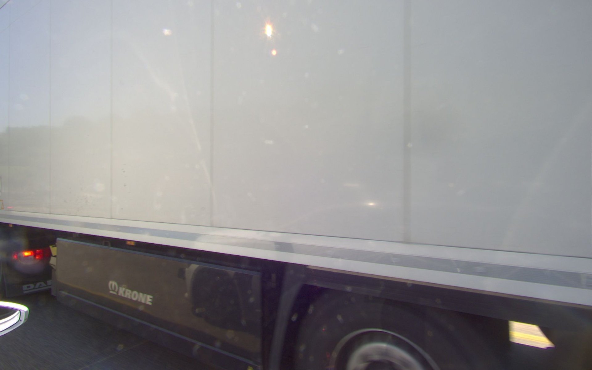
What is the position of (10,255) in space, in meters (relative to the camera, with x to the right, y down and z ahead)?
(-3.51, 0.77, 3.72)

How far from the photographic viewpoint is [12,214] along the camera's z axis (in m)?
3.68

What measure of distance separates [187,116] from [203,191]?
1.69ft

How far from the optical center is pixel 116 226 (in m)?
2.42

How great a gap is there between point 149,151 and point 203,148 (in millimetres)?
582

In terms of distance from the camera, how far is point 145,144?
230cm

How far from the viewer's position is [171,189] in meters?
2.15

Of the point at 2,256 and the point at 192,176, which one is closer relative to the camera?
the point at 192,176

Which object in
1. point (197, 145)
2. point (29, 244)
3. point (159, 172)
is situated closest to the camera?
point (197, 145)

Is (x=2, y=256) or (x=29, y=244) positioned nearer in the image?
(x=29, y=244)

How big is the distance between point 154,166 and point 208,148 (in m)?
0.57

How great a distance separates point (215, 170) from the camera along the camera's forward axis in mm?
1959

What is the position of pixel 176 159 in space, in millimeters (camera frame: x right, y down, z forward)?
(-834, -207, 2111)

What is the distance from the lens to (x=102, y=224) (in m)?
2.53

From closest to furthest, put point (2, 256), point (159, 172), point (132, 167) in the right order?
point (159, 172), point (132, 167), point (2, 256)

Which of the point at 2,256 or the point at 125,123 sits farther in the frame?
the point at 2,256

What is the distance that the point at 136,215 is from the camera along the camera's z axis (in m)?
2.34

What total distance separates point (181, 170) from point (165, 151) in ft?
0.70

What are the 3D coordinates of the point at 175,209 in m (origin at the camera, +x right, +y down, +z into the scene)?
(-0.85, 0.13, 2.12)

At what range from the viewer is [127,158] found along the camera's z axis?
7.88 ft

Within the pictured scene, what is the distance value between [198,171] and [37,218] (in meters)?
2.63

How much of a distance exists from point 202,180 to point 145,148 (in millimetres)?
657

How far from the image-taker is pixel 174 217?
2.09 m
